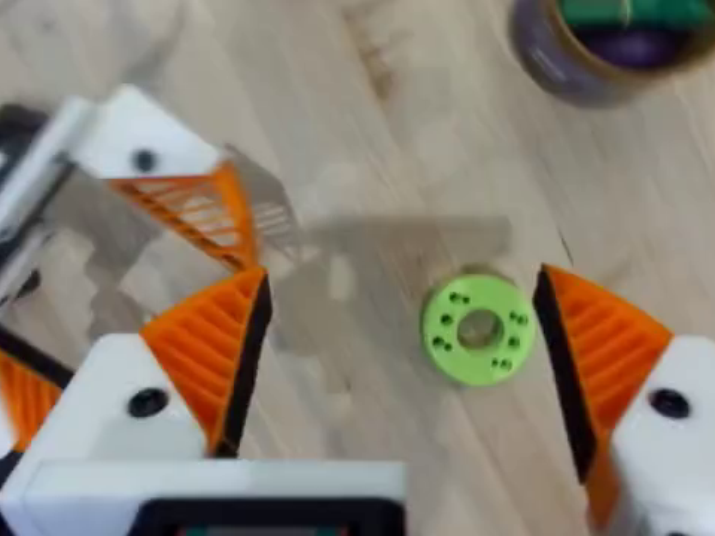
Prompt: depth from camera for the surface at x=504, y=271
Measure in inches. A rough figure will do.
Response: 17

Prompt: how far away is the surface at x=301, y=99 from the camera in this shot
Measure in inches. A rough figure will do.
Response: 17

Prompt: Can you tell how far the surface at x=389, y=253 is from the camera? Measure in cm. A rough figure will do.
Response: 44

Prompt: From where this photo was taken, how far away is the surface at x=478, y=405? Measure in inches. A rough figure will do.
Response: 18

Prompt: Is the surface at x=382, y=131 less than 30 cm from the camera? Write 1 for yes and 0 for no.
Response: 0

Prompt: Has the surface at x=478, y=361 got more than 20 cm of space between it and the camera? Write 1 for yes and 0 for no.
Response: 1

